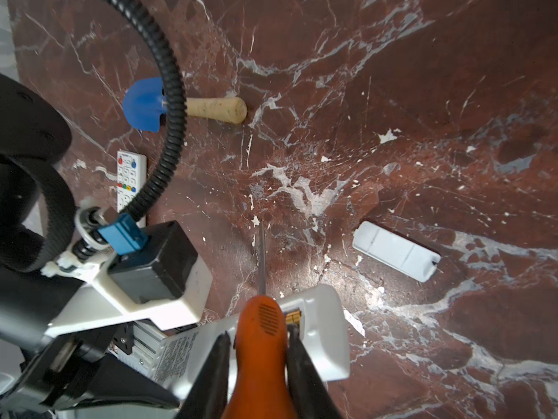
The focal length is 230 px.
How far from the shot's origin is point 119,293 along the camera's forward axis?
0.357ft

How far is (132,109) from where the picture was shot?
30.2 cm

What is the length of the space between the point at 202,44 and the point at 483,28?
0.235 m

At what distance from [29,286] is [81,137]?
35.8cm

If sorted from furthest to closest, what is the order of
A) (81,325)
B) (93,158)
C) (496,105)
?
(93,158) → (496,105) → (81,325)

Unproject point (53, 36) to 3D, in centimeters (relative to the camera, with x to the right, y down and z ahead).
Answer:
(-38.3, -27.5, 36.4)

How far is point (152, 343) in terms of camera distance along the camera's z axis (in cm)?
38.7

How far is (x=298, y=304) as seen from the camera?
0.503 ft

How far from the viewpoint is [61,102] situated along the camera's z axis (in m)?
0.385

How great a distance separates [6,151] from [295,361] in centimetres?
14.4

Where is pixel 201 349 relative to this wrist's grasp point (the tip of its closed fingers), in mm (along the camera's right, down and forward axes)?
(-51, 53, 88)

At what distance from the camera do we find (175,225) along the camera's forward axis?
0.120 metres

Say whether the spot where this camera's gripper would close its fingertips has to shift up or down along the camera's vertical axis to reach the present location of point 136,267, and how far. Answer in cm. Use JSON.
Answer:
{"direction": "up", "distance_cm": 2.7}

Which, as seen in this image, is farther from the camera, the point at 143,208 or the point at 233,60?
the point at 233,60

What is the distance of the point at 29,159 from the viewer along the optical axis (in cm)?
10.0

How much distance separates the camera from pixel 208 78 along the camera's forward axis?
9.92 inches

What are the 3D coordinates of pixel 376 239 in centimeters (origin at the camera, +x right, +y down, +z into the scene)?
(8.0, 2.4, 20.9)

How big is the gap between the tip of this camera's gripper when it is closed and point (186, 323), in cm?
5.0

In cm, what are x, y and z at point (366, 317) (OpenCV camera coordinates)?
(7.9, 9.4, 22.7)

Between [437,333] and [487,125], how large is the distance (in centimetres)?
15.1

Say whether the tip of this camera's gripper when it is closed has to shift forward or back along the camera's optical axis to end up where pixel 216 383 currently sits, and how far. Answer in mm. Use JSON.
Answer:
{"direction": "back", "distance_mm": 27}

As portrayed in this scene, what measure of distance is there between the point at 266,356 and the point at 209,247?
9.02 inches

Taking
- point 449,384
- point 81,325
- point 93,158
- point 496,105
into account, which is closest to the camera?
point 81,325

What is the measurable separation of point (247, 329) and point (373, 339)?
0.181 meters

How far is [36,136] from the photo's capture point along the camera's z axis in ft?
0.356

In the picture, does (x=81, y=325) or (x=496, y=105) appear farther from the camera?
(x=496, y=105)
